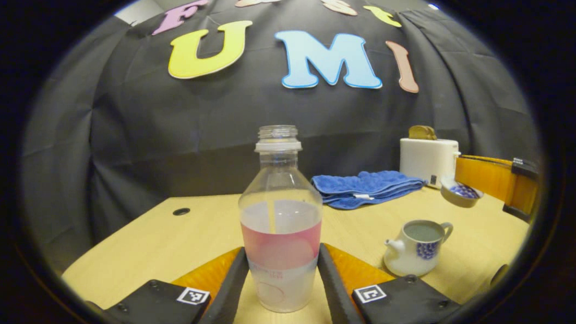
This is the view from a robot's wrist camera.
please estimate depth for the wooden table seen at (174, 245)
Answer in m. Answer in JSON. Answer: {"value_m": 0.252}
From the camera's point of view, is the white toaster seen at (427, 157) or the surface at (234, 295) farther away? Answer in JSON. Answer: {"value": "white toaster seen at (427, 157)"}
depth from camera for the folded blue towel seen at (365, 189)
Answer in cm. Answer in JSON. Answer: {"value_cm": 43.0}
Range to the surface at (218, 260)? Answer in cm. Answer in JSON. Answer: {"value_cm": 10.0}
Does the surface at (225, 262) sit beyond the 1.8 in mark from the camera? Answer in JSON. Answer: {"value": true}
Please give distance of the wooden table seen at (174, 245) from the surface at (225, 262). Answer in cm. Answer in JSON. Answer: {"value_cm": 25.6}
